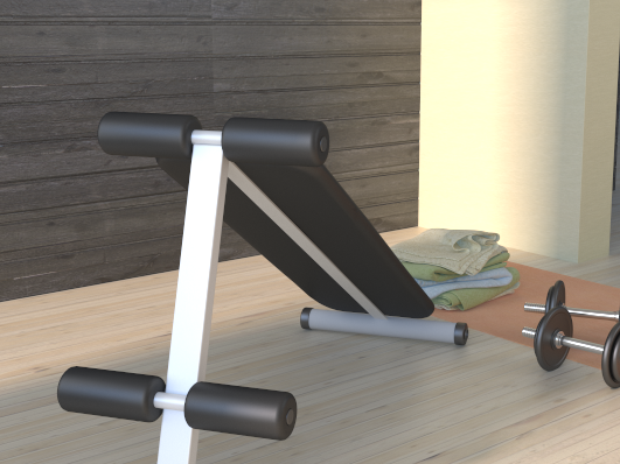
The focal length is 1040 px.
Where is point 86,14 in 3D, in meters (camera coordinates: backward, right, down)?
(-3.45, -0.72, -0.71)

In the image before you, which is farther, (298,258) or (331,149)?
(331,149)

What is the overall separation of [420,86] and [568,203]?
91 cm

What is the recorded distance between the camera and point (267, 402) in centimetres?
177

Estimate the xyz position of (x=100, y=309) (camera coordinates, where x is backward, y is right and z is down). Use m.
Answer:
(-3.35, -0.65, 0.24)

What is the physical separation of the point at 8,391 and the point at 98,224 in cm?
103

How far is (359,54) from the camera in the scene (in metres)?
4.19

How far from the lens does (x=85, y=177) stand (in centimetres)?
355

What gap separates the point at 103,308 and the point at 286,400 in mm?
1700

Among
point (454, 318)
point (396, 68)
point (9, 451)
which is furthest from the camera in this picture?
point (396, 68)

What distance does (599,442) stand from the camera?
2270 mm

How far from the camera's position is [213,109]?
380 cm

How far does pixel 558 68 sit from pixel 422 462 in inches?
81.8

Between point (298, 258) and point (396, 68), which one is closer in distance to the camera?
point (298, 258)

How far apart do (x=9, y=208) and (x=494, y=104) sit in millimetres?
1874

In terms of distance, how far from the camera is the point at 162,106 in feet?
12.1

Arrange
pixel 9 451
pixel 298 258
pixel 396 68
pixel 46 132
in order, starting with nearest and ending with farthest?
pixel 9 451 → pixel 298 258 → pixel 46 132 → pixel 396 68

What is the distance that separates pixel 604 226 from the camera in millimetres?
3936

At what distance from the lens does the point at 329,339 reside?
9.88 ft

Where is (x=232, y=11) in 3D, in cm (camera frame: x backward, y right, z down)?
(-378, -28, -80)

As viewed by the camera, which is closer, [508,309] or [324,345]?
[324,345]

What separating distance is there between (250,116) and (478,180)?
99 centimetres

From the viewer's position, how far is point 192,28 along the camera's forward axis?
3695 millimetres
